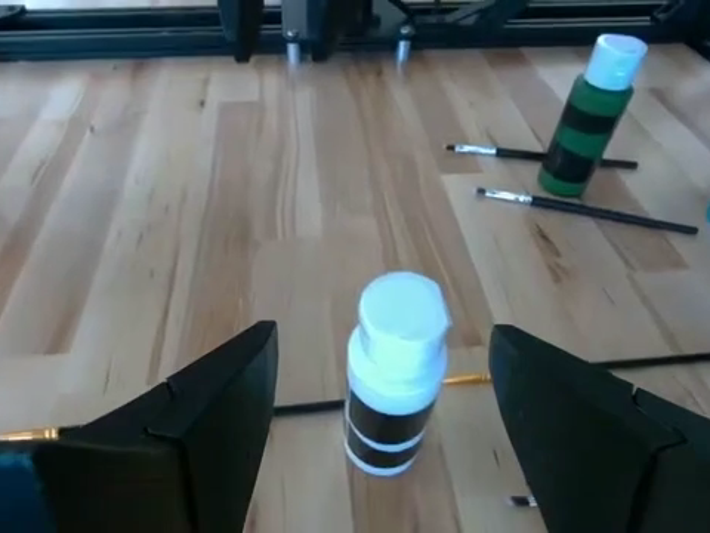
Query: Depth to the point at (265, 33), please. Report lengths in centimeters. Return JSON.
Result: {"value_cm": 45.5}
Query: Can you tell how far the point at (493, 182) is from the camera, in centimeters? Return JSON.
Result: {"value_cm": 34.1}
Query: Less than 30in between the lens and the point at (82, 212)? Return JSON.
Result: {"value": true}
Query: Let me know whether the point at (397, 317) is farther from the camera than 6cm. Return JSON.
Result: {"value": true}
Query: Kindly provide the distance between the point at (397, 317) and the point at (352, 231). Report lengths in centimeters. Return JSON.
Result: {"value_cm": 16.9}
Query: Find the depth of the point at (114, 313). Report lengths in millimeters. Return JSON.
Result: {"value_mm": 256}
